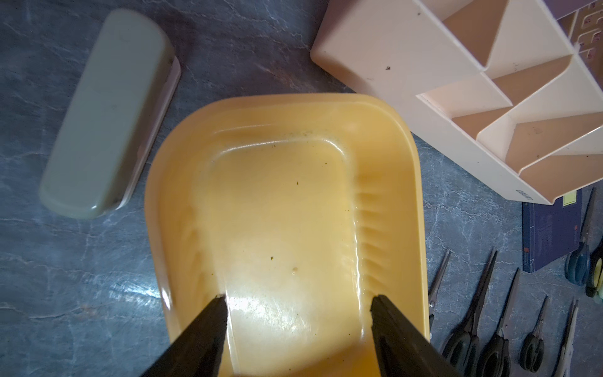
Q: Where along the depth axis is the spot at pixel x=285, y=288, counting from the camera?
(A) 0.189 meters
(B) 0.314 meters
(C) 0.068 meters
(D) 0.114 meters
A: (A)
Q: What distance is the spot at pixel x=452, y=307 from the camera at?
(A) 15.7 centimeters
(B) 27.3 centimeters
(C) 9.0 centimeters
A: (B)
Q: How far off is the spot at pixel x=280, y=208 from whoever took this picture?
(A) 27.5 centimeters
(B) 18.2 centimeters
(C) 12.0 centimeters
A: (B)
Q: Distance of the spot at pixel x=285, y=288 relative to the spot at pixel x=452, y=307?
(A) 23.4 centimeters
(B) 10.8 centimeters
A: (A)
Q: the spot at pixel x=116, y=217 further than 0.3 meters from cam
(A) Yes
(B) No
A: (B)
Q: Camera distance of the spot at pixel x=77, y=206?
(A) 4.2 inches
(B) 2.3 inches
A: (A)
